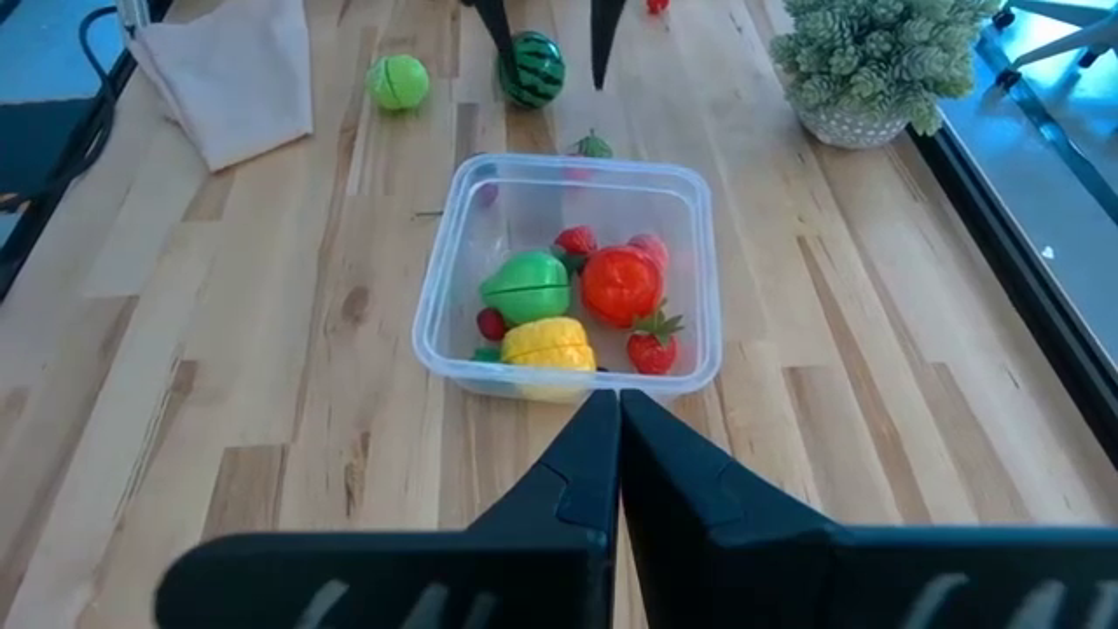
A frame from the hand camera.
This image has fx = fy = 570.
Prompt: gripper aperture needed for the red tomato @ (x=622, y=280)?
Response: 5 cm

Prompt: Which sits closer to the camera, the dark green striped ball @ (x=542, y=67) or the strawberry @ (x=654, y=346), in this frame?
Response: the strawberry

